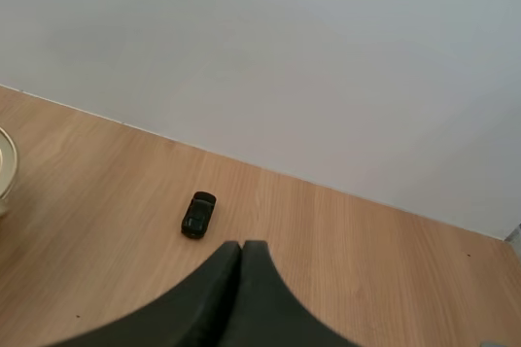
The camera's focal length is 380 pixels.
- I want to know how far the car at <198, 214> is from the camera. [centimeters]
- The depth is 41.7 centimeters.
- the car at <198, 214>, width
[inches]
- I'd estimate 1.0 inches.
